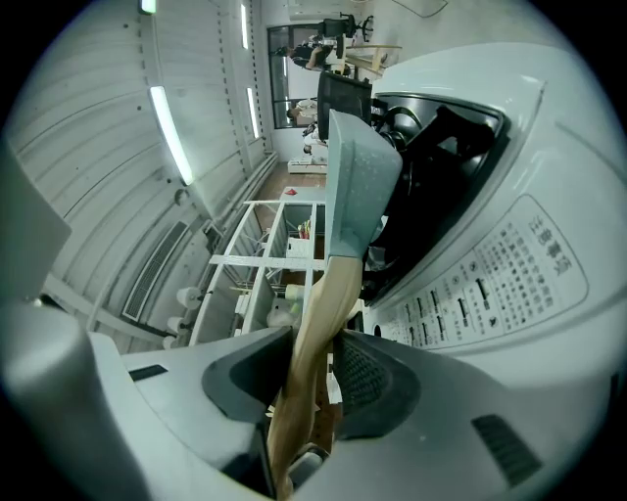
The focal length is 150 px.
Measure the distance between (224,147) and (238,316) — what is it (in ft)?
10.278

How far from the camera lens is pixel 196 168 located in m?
1.771

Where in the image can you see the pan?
[358,180]

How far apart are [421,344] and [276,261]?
1278 mm

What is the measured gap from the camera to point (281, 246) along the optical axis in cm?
189.0

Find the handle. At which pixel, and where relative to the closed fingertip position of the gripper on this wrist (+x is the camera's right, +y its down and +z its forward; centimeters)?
(314, 342), offset (0.8, 0.2, -2.3)

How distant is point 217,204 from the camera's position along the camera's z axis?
246.9 cm

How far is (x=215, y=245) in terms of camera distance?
2.113 meters

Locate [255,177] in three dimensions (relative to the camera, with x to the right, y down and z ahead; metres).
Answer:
(-1.387, -1.819, 3.122)

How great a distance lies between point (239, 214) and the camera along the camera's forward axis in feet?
8.349

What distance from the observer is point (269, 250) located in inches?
53.91

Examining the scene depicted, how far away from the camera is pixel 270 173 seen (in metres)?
3.966

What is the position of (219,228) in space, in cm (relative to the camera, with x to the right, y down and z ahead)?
(-151.5, -42.0, 212.9)

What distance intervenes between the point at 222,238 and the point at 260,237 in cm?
64.7

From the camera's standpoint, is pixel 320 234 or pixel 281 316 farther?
pixel 320 234

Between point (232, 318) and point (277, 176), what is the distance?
3747 millimetres

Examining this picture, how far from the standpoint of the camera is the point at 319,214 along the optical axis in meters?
2.014

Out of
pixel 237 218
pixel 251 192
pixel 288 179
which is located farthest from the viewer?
pixel 288 179

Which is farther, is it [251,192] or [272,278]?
[251,192]
